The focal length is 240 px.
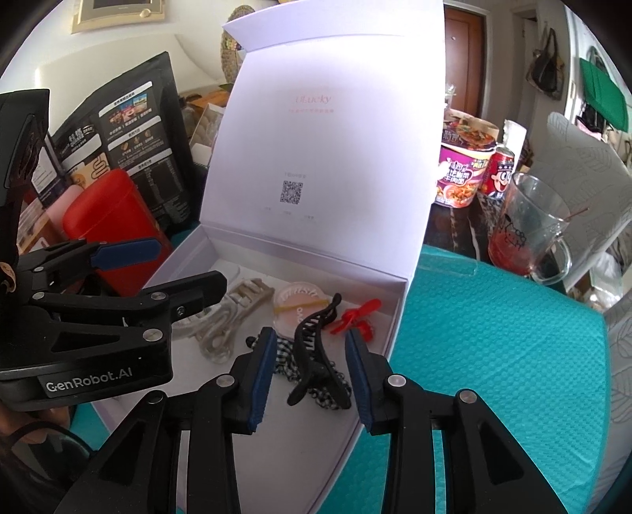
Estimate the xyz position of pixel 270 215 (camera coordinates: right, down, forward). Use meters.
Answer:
(-0.034, -0.047, 0.205)

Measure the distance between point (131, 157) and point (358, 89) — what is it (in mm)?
280

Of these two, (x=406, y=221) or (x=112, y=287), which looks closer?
(x=406, y=221)

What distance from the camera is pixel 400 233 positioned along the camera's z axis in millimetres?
164

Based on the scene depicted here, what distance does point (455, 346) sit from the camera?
0.177 meters

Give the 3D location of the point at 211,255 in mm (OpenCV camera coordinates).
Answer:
(-115, -16, 268)

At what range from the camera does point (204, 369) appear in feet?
0.635

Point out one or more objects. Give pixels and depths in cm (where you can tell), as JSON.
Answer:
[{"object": "noodle cup", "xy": [462, 170], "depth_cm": 25.6}, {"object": "glass mug", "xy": [529, 237]}, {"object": "red can", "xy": [502, 174], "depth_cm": 28.2}, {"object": "teal mat", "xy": [494, 336], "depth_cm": 17.2}, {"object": "gingham bow", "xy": [284, 360], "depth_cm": 17.3}]

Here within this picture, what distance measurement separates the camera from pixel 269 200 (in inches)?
7.99

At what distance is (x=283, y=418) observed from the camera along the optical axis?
163 mm

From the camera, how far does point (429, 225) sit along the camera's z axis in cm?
29.8

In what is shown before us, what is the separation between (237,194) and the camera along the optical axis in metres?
0.217

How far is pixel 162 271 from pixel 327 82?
0.235 metres

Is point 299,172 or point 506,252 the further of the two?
point 506,252

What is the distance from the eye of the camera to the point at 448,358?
0.173 meters

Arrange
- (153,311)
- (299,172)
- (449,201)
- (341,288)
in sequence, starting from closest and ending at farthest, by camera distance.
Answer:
(153,311)
(299,172)
(341,288)
(449,201)

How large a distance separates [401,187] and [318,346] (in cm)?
12.4

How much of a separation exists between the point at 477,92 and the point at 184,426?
3.954 metres
